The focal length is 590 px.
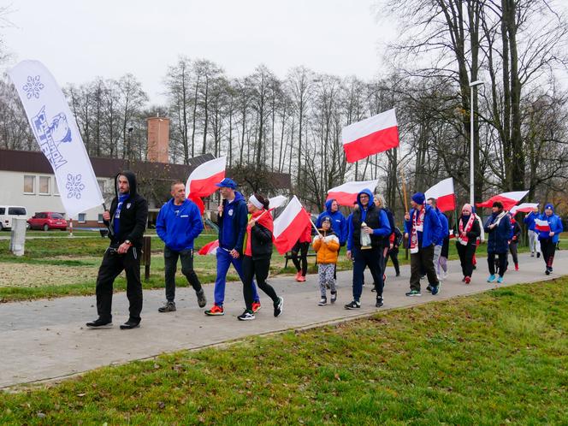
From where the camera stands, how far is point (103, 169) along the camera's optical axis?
5556 centimetres

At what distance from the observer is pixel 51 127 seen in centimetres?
715

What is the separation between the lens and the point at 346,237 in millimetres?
12617

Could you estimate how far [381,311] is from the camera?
358 inches

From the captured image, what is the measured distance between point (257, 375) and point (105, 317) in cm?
249

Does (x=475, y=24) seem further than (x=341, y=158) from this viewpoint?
No

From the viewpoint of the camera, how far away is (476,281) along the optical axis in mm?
14133

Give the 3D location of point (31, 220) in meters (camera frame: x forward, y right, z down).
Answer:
(47.69, -20.48, 0.59)

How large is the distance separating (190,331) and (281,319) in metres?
1.52

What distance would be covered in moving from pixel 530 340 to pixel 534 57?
24443 millimetres

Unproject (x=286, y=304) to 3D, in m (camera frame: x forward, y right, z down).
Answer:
(9.53, 0.03, 1.49)

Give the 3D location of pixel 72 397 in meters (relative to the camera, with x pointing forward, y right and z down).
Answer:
(4.58, -1.65, 1.44)

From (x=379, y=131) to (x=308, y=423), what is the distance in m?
8.96

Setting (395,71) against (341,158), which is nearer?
(395,71)

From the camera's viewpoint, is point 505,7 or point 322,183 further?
point 322,183

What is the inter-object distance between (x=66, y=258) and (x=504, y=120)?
22.9m

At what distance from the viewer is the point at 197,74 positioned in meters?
53.8

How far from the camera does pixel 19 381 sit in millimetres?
4820

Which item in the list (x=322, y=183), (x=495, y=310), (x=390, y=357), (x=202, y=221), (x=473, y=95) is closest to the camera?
(x=390, y=357)

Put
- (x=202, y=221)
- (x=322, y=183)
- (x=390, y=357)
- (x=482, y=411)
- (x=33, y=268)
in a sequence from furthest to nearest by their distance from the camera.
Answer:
(x=322, y=183) > (x=33, y=268) > (x=202, y=221) > (x=390, y=357) > (x=482, y=411)

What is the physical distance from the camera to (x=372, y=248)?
9188 millimetres

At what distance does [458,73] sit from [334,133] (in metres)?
22.2

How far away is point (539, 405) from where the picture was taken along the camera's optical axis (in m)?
5.91
